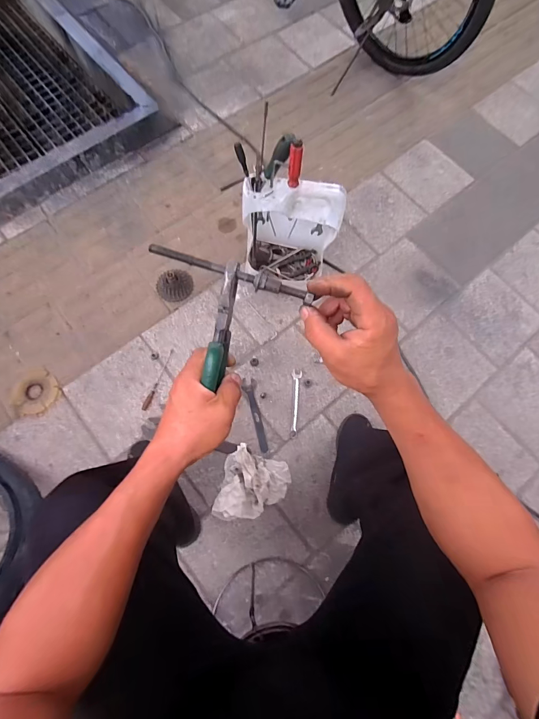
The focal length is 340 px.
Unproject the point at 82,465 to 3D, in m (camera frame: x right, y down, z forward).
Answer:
(-0.476, 0.269, 0.853)

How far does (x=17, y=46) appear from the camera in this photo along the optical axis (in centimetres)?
131.0

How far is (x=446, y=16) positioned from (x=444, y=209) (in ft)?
2.15

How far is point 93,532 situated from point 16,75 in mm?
1758

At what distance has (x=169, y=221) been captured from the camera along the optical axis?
1.07 metres

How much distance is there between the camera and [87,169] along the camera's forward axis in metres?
1.08

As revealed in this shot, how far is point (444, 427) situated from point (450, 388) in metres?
0.70

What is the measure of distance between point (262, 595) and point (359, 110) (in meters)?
1.58

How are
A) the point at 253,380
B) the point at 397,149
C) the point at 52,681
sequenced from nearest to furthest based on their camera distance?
1. the point at 52,681
2. the point at 253,380
3. the point at 397,149

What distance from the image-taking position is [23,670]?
0.27 metres

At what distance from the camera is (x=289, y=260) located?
3.402 feet

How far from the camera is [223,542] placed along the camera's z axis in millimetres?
827

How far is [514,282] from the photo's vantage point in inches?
42.45

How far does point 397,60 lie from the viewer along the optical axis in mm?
1200

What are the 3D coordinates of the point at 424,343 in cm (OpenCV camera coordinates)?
(46.8, -4.8, 101.7)

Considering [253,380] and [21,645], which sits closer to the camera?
[21,645]

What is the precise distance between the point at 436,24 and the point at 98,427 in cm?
170.7

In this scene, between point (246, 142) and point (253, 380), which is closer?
point (253, 380)

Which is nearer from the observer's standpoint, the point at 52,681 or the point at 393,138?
the point at 52,681

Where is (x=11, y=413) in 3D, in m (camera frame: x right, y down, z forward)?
(-0.670, 0.140, 0.869)

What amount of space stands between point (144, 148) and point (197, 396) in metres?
1.13

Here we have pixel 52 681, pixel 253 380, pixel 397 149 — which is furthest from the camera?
pixel 397 149

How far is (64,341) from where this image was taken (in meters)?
0.94
